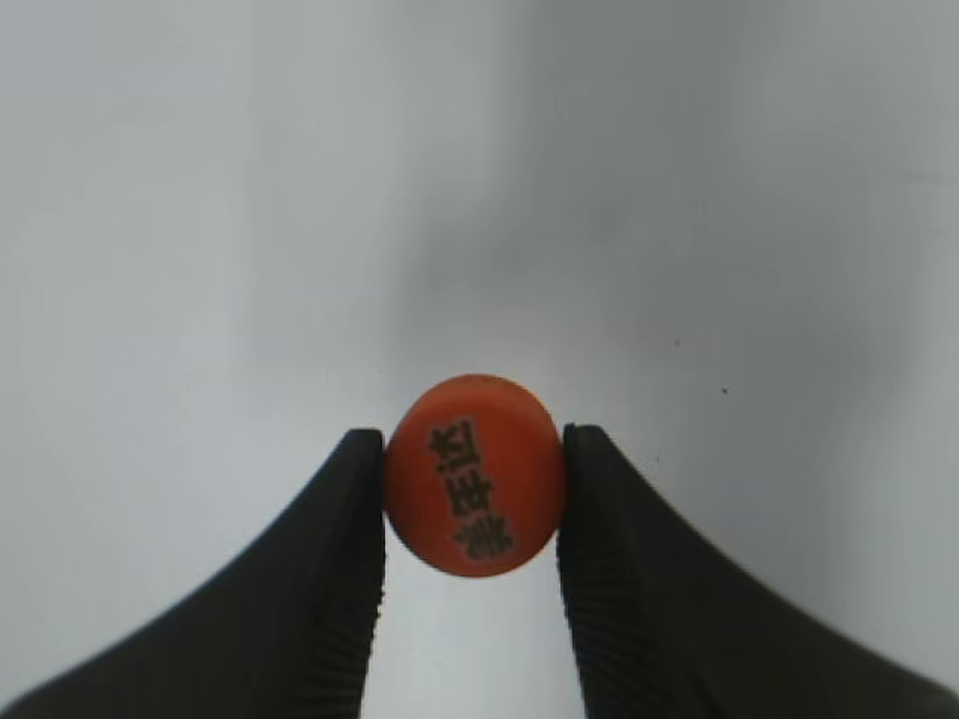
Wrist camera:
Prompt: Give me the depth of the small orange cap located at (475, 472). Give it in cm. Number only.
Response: 10.5

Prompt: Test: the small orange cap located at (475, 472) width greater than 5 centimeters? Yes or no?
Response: No

